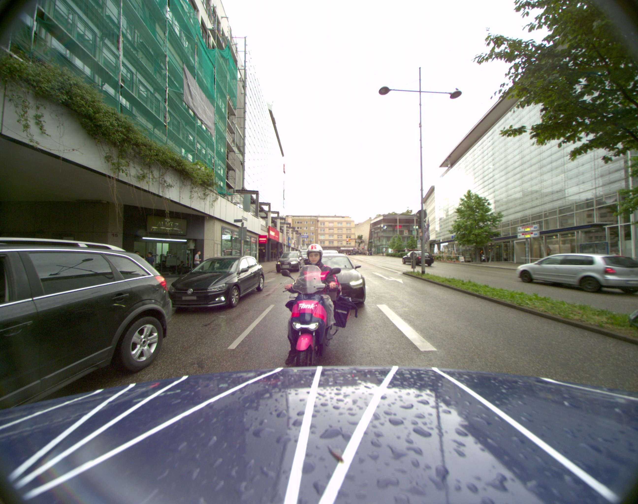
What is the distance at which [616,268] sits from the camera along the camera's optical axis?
762 centimetres

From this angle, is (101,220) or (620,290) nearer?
(620,290)

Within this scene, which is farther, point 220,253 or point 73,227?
point 220,253

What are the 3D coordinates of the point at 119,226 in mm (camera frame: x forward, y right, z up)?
(11542, -10332, 1464)

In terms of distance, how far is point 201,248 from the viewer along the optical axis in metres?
14.3

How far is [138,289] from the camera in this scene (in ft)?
10.8

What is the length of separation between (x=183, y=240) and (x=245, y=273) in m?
9.47

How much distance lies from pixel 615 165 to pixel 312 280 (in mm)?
6791

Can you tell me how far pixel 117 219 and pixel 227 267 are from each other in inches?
302

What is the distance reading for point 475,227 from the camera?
87.6ft

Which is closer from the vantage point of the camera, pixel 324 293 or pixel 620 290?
pixel 324 293

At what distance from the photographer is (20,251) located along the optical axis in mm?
11250

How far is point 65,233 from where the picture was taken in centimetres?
1110

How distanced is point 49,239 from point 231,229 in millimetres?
9117

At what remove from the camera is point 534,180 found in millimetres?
27994

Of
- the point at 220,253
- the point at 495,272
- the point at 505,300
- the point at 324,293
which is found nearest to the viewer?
the point at 324,293

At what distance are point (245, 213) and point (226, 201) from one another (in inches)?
136

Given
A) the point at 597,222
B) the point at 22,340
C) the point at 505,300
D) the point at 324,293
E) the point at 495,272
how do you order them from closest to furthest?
1. the point at 22,340
2. the point at 324,293
3. the point at 505,300
4. the point at 495,272
5. the point at 597,222

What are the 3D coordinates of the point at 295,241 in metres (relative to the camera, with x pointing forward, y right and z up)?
(46.00, -5.15, 2.63)

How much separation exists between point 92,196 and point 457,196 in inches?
2253

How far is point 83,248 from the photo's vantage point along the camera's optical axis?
11120 millimetres

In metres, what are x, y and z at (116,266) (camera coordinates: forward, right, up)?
(3.03, -2.76, -0.16)

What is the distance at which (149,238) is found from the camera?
41.9ft
